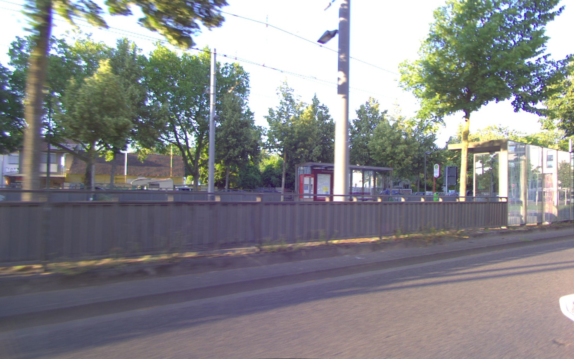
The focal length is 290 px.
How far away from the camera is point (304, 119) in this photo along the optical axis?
710 inches

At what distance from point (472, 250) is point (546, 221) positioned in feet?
22.1

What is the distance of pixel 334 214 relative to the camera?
579 cm

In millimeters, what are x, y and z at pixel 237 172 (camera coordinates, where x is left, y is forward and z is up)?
(8544, 48433, 1486)

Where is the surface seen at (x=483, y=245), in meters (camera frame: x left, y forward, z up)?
(-4.72, 7.15, -1.49)

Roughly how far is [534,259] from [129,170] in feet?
163

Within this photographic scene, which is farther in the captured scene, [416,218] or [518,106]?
[518,106]

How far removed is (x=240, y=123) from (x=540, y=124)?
2324cm

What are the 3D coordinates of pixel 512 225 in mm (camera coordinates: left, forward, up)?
(-7024, 9266, -1323)

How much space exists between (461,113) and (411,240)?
15.9 ft

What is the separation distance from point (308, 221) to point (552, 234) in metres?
8.67

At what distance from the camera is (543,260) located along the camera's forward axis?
20.4 ft

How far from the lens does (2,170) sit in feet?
155

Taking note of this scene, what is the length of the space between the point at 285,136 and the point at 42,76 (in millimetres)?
13852

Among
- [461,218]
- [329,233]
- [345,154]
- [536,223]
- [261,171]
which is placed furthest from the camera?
[261,171]

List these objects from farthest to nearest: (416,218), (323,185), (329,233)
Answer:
(323,185), (416,218), (329,233)

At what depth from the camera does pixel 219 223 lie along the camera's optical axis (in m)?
4.67

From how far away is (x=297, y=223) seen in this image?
17.6 feet

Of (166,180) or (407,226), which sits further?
(166,180)

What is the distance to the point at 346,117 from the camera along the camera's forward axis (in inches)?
258

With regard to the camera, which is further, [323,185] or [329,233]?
[323,185]

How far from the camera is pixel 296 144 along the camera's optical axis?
18.1 m

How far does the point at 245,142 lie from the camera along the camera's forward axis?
92.9ft
